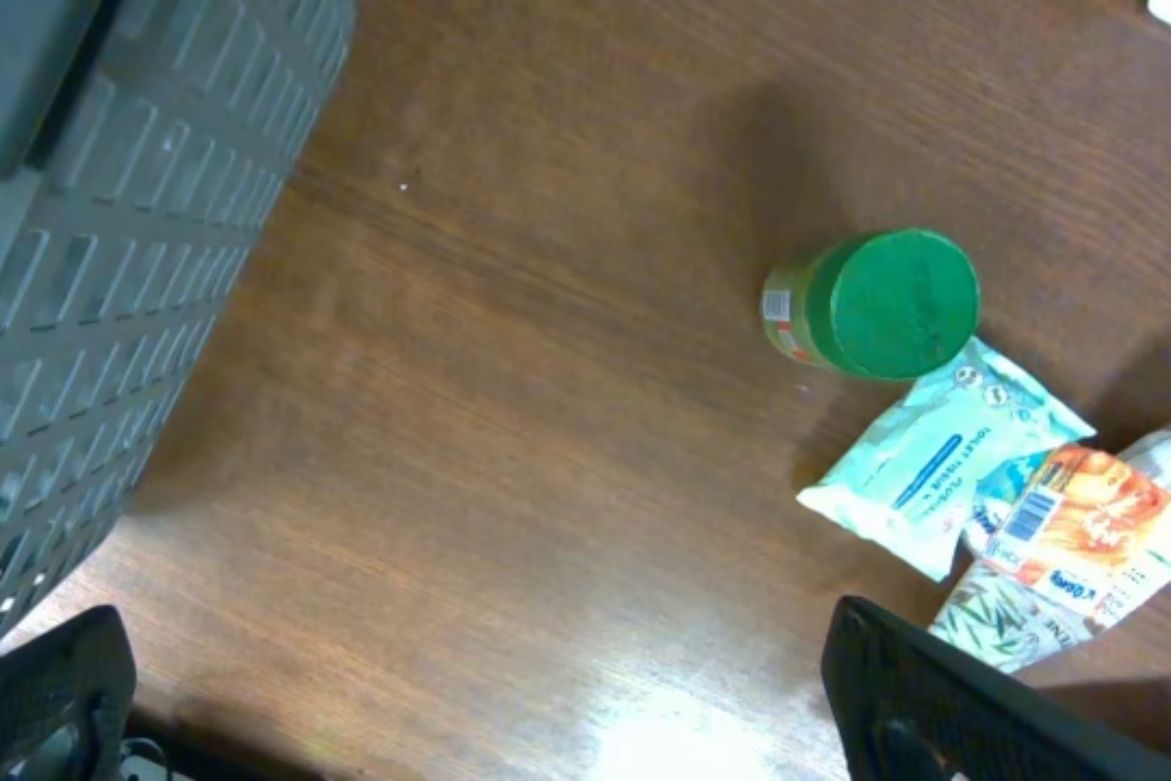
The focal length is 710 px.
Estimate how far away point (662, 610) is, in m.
0.41
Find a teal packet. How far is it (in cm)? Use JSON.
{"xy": [974, 419], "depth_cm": 34.7}
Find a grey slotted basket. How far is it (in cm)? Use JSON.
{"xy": [63, 278], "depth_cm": 17.6}
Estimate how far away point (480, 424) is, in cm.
39.5
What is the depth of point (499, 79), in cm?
37.0
